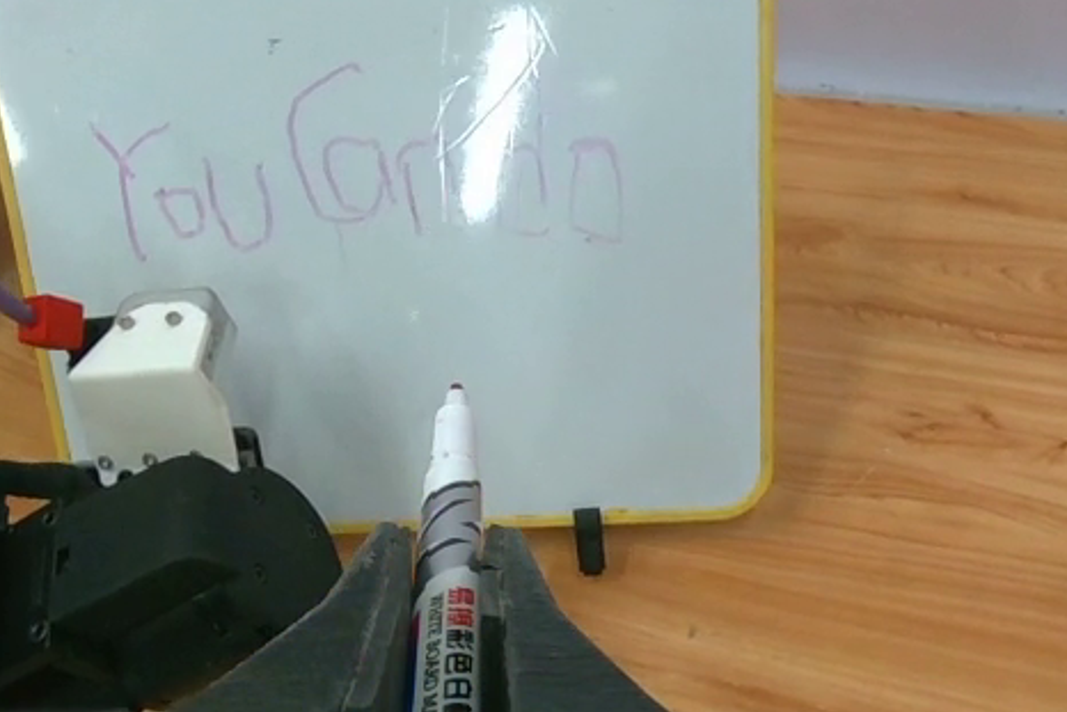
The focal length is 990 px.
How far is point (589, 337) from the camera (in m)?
0.456
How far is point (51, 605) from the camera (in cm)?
26.4
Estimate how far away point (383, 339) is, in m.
0.457
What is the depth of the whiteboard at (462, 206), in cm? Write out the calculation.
Physical size ≈ 34.6 cm
Opposite edges: (11, 224), (769, 195)
Size in pixels = √((769 - 11)² + (224 - 195)²) = 759 px
Depth = focal length × physical size / size in pixels = 990 × 34.6 / 759 = 45.1 cm
